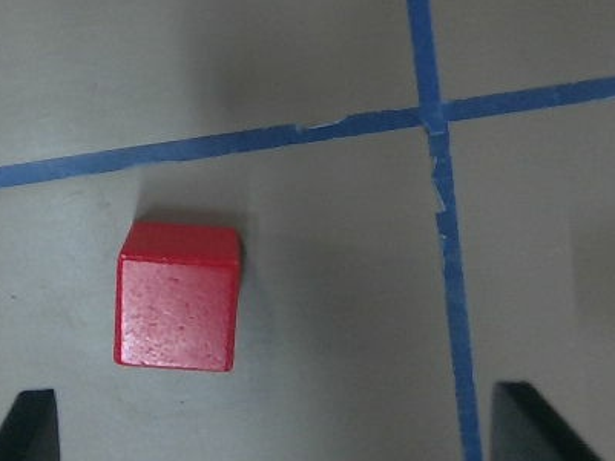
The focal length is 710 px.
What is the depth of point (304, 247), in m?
0.337
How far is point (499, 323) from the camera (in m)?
0.343
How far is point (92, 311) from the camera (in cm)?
34.3
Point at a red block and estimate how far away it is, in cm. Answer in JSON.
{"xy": [177, 270], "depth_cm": 28.6}
